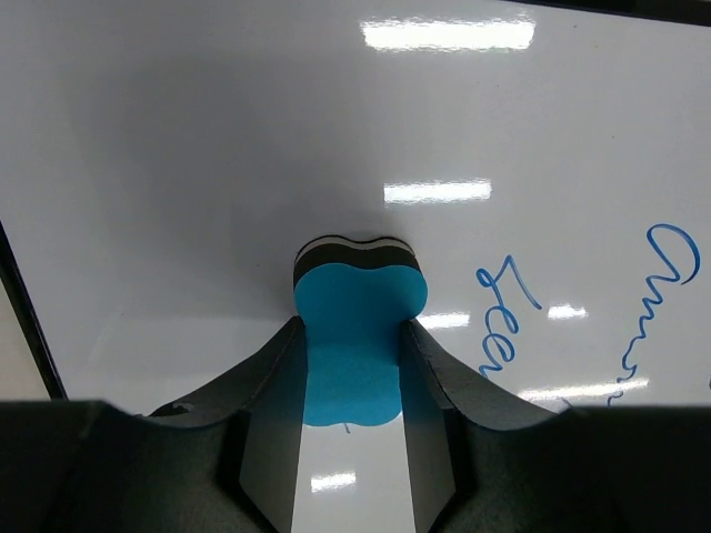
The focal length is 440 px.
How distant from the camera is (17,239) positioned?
133 mm

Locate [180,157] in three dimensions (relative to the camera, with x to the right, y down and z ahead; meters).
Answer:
(-0.051, -0.034, 0.126)

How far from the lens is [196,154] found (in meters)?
0.13

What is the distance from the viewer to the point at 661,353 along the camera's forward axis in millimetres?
192

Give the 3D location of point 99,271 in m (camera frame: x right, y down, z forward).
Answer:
(-0.085, -0.001, 0.142)

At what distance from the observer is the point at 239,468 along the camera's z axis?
0.199 ft

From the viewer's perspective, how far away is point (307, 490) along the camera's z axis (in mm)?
222

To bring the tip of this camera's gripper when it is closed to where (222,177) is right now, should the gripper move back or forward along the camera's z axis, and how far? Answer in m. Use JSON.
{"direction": "back", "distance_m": 0.019}

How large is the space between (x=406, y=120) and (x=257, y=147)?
44mm

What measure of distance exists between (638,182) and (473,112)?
0.213ft

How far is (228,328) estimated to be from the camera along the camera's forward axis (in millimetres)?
162

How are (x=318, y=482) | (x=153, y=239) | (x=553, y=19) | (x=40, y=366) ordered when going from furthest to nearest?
(x=318, y=482) > (x=40, y=366) > (x=153, y=239) > (x=553, y=19)

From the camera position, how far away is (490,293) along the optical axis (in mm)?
164

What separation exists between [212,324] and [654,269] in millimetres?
168

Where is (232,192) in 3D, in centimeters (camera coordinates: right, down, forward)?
(-3.8, -2.5, 13.3)

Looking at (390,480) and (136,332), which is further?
(390,480)

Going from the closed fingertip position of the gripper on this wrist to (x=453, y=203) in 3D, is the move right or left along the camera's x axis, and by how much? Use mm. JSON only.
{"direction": "right", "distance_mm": 33}

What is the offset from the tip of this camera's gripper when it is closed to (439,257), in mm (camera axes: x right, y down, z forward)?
(30, -23, 4)

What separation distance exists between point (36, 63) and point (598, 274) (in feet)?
0.62

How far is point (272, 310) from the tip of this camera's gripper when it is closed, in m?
0.03

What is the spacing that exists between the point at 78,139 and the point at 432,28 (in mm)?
101

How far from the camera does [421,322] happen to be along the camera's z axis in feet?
0.55

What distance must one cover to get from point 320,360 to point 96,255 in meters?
0.08

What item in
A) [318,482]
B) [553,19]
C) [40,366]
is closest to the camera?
[553,19]

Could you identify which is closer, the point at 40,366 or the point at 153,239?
the point at 153,239

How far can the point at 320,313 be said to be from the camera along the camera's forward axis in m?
0.13
